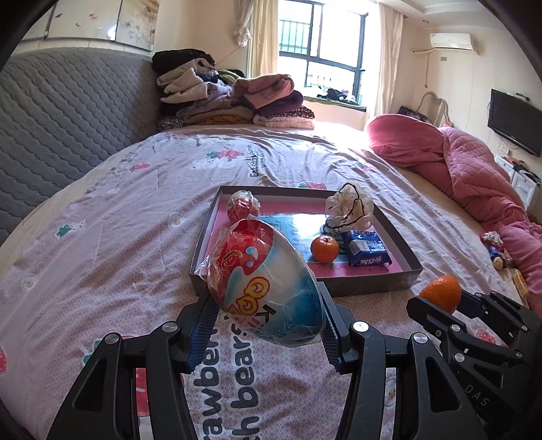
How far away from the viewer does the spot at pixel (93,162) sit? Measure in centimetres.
57.1 centimetres

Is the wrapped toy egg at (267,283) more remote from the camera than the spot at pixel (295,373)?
No

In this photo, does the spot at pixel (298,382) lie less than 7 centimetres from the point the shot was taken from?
No

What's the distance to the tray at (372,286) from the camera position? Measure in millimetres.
232 millimetres

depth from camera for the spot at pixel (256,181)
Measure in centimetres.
47.9 centimetres

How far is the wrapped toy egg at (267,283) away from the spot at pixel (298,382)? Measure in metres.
0.131 metres

